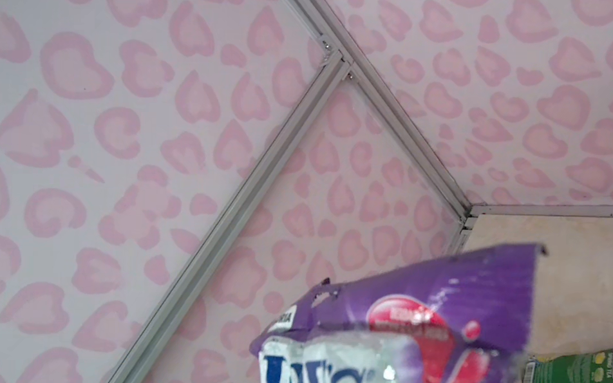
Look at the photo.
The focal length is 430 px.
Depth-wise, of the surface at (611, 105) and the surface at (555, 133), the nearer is the surface at (611, 105).
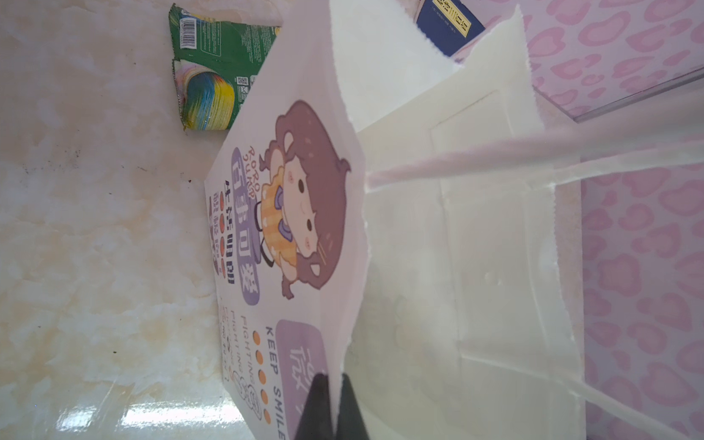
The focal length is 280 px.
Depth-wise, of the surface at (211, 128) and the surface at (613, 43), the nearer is the surface at (211, 128).
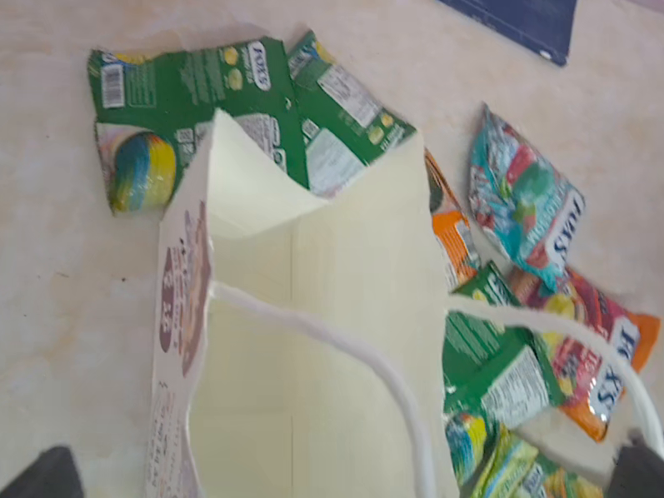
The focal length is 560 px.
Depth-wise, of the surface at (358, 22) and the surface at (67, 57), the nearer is the surface at (67, 57).
